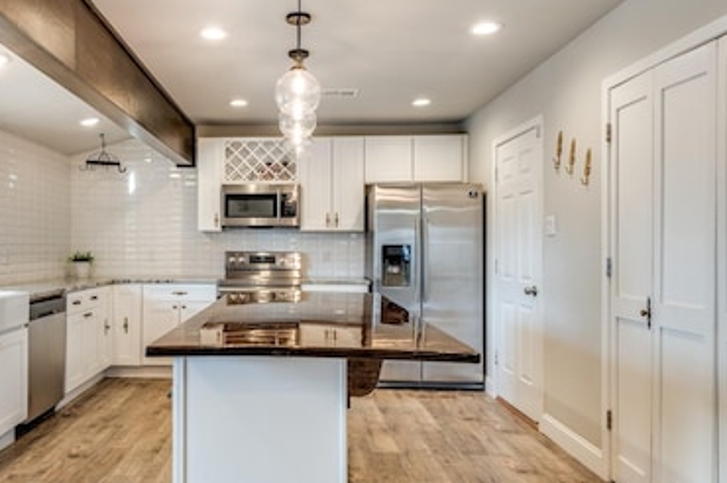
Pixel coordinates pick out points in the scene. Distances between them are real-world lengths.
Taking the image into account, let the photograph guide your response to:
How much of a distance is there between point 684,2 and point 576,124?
979 mm

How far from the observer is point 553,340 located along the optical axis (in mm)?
3908

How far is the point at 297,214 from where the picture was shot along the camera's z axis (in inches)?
210

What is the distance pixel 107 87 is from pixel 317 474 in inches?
86.8

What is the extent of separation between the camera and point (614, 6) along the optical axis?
3150 millimetres

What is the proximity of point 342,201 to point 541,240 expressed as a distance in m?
1.95

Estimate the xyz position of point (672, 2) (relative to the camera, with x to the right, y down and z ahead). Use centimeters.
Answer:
(127, -100, 275)

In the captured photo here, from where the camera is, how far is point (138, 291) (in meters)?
5.04

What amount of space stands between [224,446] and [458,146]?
13.2 ft

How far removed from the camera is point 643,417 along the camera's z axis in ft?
9.71

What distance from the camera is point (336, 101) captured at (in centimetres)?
477

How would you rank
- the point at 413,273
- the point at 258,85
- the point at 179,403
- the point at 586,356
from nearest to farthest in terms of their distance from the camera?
the point at 179,403, the point at 586,356, the point at 258,85, the point at 413,273

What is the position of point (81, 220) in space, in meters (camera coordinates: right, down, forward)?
(-2.72, -0.20, 5.45)

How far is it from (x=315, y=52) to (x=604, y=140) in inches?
63.9

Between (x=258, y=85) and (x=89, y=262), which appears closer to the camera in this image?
(x=258, y=85)

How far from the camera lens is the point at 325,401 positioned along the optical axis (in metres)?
2.12

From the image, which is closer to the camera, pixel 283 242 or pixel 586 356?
pixel 586 356

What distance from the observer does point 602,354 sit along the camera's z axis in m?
3.30

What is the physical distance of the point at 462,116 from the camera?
5.56m

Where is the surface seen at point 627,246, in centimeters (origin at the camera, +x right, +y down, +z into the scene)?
(121, 2, 307)

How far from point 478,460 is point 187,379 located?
6.56 ft

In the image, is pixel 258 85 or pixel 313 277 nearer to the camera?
pixel 258 85

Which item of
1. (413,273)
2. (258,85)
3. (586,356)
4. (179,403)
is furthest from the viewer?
(413,273)
